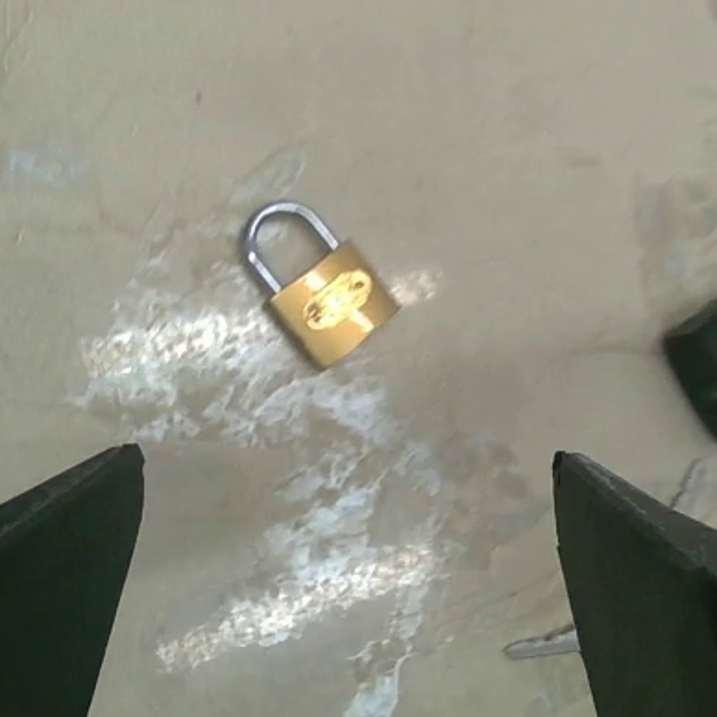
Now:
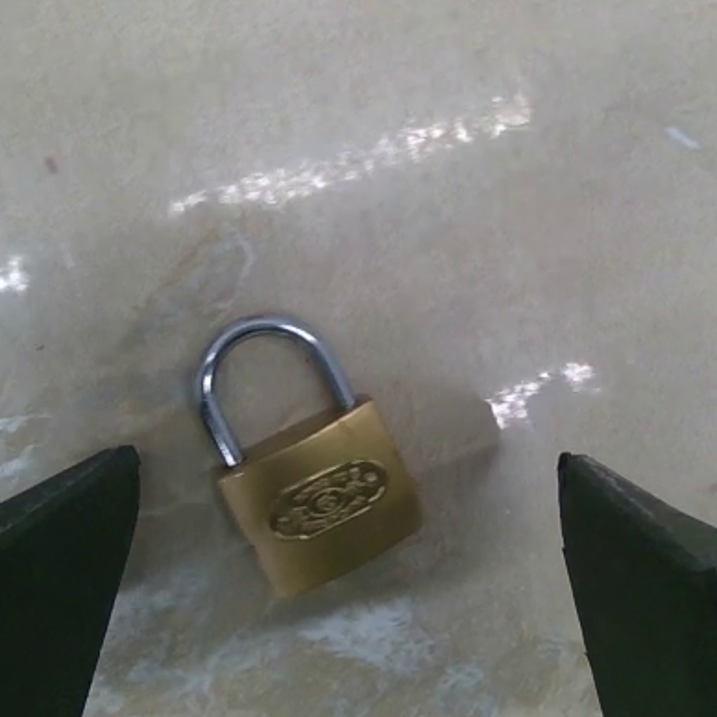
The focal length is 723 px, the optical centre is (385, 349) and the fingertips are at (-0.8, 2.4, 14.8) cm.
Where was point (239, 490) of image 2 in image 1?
[282, 300]
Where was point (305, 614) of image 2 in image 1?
[319, 389]
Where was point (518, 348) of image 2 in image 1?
[452, 244]
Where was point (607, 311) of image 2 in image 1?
[505, 231]
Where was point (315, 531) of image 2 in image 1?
[330, 320]
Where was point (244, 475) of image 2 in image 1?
[283, 294]
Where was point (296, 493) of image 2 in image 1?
[318, 296]
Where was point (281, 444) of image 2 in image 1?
[302, 274]
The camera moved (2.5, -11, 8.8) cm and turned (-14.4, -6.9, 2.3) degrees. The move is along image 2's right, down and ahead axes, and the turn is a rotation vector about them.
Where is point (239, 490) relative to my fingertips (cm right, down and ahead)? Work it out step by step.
In image 1: (282, 300)
Lens distortion: small
Corrected for the turn = (282, 300) rotated by (14.4, 6.9, -2.3) degrees = (362, 114)
Parallax in y = 114 - 490 = -376 px
Pixels from centre = 114 - 349 = -235 px
Depth = (focal length · move down - pixels from centre · move ahead) / parallax = (723 · (-11) - (-235) · 8.8) / (-376) = (-7953 - (-2068)) / (-376) = -5885 / (-376) = 15.7 cm
Right of the camera = (x - centre x) · depth / focal length = (239 - 385) · 15.7 / 723 = -3.2 cm
Down from the camera = (y - centre y) · depth / focal length = (490 - 349) · 15.7 / 723 = 3.1 cm
Offset = (right, down, depth) - fingertips = (-3.2, 3.1, 15.7) - (-0.8, 2.4, 14.8) = (-2.4, 0.7, 0.9) cm
Between the fingers? maybe
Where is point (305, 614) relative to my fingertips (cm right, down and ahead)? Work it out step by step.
In image 1: (319, 389)
Lens distortion: small
Corrected for the turn = (319, 389) rotated by (14.4, 6.9, -2.3) degrees = (404, 206)
Parallax in y = 206 - 614 = -408 px
Pixels from centre = 206 - 349 = -143 px
Depth = (focal length · move down - pixels from centre · move ahead) / parallax = (723 · (-11) - (-143) · 8.8) / (-408) = (-7953 - (-1258.4)) / (-408) = -6694.6 / (-408) = 16.4 cm
Right of the camera = (x - centre x) · depth / focal length = (305 - 385) · 16.4 / 723 = -1.8 cm
Down from the camera = (y - centre y) · depth / focal length = (614 - 349) · 16.4 / 723 = 6.0 cm
Offset = (right, down, depth) - fingertips = (-1.8, 6.0, 16.4) - (-0.8, 2.4, 14.8) = (-1.0, 3.6, 1.6) cm
Between the fingers? no
